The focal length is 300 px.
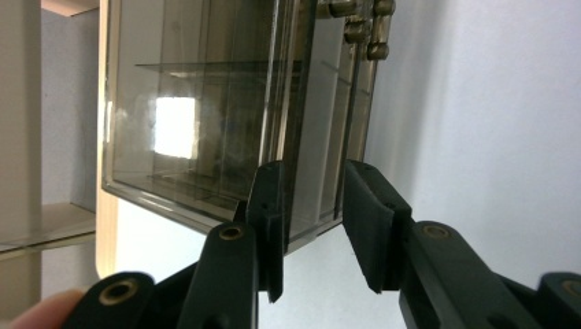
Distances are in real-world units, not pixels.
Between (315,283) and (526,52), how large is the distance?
0.194 metres

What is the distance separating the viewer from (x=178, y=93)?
0.677ft

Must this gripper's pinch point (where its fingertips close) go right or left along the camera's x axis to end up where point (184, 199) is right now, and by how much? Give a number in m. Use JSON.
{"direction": "left", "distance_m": 0.065}

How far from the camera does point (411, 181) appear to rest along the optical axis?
0.608 feet

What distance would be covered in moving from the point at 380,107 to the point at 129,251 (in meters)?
0.331

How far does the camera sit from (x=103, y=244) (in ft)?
1.385

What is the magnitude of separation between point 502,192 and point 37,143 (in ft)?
5.432

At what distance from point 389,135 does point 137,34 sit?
173mm

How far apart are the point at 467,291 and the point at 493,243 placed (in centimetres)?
14.0

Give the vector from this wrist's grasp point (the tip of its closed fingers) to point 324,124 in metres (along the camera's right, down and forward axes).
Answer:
(0.004, -0.024, 0.009)

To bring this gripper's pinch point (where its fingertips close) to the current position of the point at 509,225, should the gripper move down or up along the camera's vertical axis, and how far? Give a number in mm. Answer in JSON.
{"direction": "down", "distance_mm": 25}

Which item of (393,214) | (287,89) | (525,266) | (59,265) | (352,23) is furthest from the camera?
(59,265)

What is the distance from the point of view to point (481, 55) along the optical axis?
164 millimetres

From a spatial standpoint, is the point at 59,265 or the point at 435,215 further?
the point at 59,265

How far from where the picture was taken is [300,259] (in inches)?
9.07

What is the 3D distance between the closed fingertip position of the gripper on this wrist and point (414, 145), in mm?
99

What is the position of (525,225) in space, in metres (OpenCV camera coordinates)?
(0.125, 0.032, 0.156)

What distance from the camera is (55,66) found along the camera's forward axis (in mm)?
1948

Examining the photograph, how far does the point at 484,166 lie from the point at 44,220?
1962 mm

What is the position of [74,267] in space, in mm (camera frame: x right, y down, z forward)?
(-1089, 522, 1490)

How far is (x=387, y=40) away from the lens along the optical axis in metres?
0.177

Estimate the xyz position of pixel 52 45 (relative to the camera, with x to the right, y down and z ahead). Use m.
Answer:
(-1.571, -0.786, 1.953)

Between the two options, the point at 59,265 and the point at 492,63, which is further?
the point at 59,265

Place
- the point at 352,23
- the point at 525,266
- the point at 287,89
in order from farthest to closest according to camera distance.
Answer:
the point at 525,266
the point at 352,23
the point at 287,89

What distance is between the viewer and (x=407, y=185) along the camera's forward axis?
187mm

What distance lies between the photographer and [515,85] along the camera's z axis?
0.157 m

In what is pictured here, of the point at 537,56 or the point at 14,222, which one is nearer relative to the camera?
the point at 537,56
